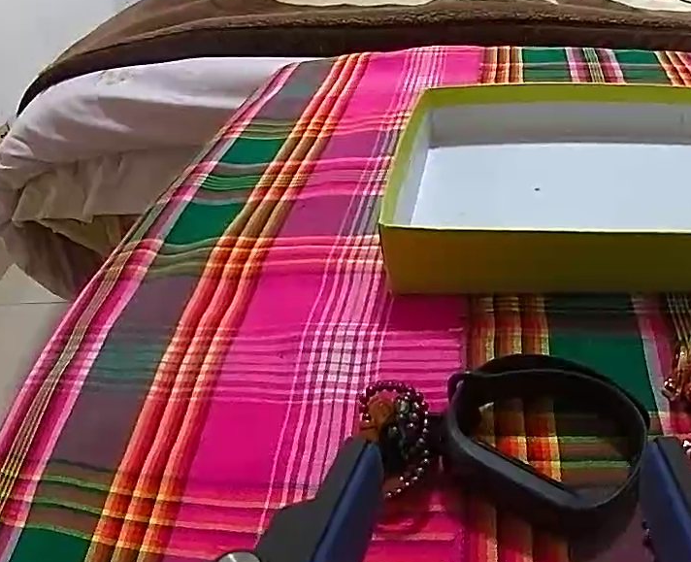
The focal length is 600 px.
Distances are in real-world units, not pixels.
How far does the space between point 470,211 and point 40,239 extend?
0.694m

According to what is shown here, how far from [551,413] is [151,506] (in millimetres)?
142

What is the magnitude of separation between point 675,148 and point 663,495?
276 millimetres

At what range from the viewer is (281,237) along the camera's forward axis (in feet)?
0.974

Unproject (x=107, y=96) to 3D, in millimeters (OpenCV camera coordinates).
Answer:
(-293, -211, 647)

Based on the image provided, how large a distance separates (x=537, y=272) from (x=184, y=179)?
0.232 meters

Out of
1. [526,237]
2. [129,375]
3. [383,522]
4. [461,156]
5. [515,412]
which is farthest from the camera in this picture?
[461,156]

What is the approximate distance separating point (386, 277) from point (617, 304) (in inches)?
3.87

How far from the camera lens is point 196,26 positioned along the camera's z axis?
26.78 inches

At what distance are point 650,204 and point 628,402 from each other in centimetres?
13.7

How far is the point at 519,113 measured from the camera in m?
0.328

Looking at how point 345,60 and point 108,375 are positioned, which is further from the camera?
point 345,60

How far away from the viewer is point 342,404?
0.210 m

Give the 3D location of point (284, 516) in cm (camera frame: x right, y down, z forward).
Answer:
(-1.2, 3.8, 9.4)

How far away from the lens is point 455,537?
0.530 feet

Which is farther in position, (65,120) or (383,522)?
(65,120)

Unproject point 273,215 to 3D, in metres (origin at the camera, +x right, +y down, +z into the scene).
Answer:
(-0.039, -0.034, 0.314)

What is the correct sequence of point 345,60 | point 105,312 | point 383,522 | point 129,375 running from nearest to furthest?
point 383,522 < point 129,375 < point 105,312 < point 345,60

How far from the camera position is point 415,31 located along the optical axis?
593mm

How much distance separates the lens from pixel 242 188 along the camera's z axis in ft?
1.130

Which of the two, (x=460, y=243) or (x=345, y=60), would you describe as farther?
(x=345, y=60)

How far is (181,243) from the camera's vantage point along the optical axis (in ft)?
1.019

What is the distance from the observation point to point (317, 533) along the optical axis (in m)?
0.088
